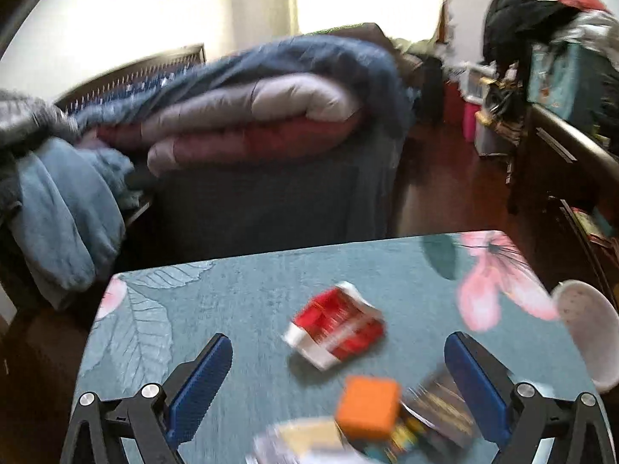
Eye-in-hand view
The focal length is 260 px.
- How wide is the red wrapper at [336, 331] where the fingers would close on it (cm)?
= 6
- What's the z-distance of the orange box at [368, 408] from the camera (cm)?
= 14
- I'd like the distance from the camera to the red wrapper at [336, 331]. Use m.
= 0.20
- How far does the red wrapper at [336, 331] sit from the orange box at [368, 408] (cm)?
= 7
